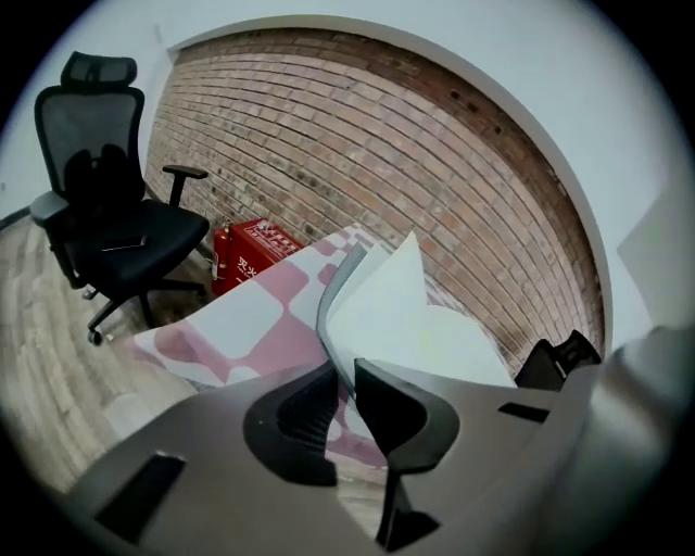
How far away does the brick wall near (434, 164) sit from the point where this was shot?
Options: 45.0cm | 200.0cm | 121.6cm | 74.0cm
45.0cm
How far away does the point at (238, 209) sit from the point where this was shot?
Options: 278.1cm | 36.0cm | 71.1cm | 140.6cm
71.1cm
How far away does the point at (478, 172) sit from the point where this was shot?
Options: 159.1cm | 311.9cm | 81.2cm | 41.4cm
41.4cm
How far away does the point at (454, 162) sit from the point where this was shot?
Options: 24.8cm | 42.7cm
42.7cm
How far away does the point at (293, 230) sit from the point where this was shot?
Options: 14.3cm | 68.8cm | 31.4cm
68.8cm
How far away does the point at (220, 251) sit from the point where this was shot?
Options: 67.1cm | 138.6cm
67.1cm
